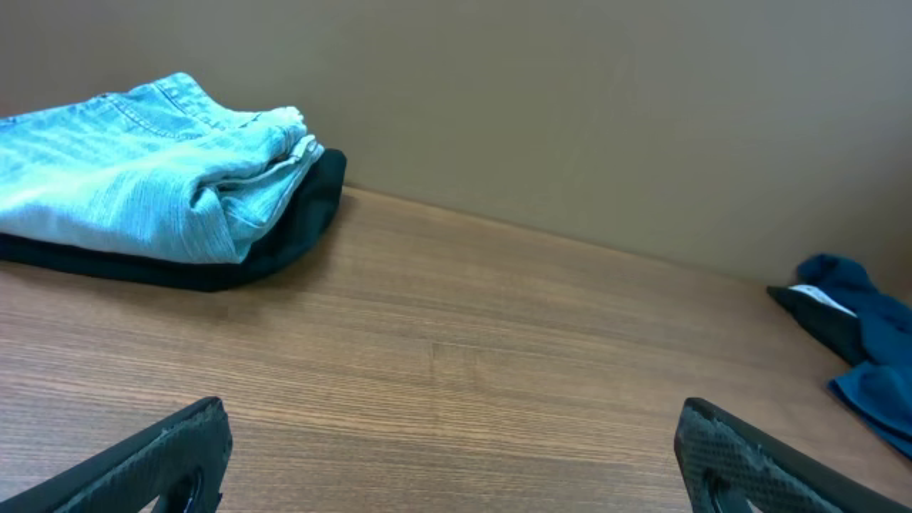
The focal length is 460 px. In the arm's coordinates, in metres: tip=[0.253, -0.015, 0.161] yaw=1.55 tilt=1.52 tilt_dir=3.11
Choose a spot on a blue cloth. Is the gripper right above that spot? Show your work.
Blue cloth: pixel (147, 173)
Going straight down, the gripper lands: below the image
Gap right in the image ≈ -0.187 m
Gap up in the image ≈ 0.220 m
Image right, in the arm's axes = (cos(yaw), sin(yaw)) = (cos(1.55), sin(1.55)) = (0.021, 1.000)
Image up, in the arm's axes = (-sin(yaw), cos(yaw)) = (-1.000, 0.021)
Move = gap right * image right + gap up * image up = -0.187 * (0.021, 1.000) + 0.220 * (-1.000, 0.021) = (-0.224, -0.182) m
Goal = tip + move = (0.253, -0.015) + (-0.224, -0.182) = (0.029, -0.197) m
Distance to move = sqrt((-0.224)^2 + (-0.182)^2) = 0.289 m
Lined up (within 0.02 m)? 0.289 >= 0.02, so no
